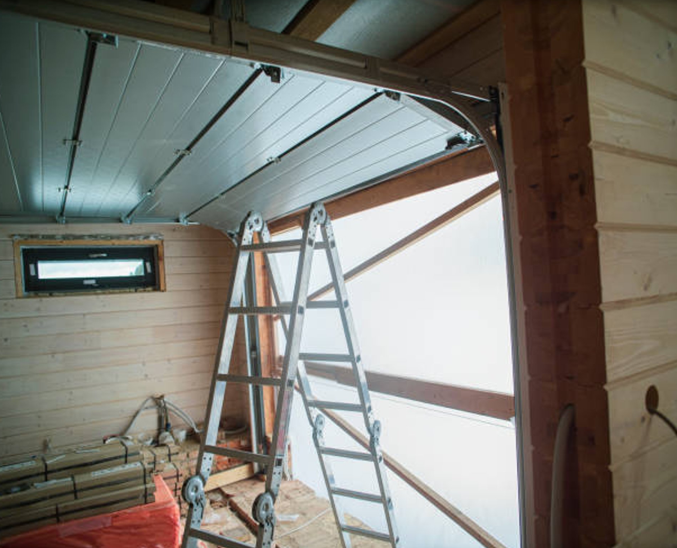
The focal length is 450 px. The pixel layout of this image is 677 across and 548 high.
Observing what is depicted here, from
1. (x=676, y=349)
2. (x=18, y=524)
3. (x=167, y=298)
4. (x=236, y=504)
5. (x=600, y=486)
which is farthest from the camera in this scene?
(x=167, y=298)

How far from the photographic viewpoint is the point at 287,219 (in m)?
4.06

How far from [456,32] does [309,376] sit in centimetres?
294

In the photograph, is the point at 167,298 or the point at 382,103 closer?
the point at 382,103

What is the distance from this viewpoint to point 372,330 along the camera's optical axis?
312cm

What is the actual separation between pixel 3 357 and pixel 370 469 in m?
3.14

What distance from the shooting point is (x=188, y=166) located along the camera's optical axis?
244cm

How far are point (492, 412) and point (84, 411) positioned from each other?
141 inches

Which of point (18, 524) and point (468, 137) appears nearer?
point (468, 137)

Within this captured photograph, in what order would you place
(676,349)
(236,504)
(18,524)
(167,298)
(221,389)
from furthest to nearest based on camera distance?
(167,298) → (236,504) → (18,524) → (221,389) → (676,349)

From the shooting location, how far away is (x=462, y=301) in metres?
2.41

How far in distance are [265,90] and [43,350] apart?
3.52 metres

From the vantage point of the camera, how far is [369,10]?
52.3 inches

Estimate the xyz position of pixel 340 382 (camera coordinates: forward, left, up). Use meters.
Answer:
(3.41, -0.02, -0.82)

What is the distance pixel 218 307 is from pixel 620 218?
4.15m

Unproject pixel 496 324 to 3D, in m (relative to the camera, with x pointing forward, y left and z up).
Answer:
(2.21, -0.78, -0.25)

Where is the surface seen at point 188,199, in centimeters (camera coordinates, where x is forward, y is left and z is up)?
(333, 111, 55)

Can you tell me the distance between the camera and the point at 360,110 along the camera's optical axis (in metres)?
1.73

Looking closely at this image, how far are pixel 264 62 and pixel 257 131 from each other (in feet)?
2.58

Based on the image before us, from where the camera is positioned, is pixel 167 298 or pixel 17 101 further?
pixel 167 298

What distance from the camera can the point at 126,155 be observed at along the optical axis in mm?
2233

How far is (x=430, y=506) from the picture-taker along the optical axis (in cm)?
275

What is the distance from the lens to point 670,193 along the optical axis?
1.12 m
